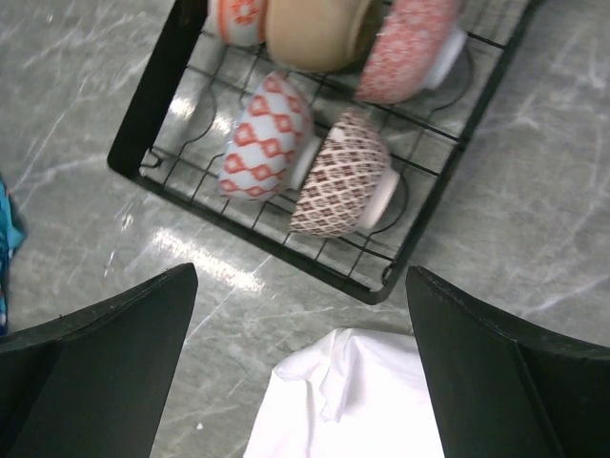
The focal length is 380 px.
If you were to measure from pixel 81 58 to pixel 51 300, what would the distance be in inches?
11.29

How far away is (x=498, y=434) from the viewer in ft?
0.250

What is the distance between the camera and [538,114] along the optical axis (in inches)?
13.71

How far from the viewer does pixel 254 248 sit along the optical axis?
40.3cm

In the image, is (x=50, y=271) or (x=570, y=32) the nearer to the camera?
(x=570, y=32)

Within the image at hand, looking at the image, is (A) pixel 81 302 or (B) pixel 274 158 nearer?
(B) pixel 274 158

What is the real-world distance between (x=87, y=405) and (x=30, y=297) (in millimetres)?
479

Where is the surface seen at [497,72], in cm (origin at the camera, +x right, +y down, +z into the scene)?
(15.5, -13.0, 31.1)

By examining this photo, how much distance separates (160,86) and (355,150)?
21.6cm

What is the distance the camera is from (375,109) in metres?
0.371

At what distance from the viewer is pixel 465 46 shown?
348mm

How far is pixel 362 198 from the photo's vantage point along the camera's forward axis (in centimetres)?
27.7

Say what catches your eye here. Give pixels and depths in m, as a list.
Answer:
- rack (143,157): 0.415 m

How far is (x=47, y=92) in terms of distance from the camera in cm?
43.6

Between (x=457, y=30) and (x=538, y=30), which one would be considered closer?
(x=457, y=30)

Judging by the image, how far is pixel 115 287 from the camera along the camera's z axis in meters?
0.432

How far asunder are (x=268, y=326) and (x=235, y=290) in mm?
52

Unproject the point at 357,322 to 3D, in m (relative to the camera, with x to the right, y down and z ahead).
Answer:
(0.047, 0.098, 0.386)
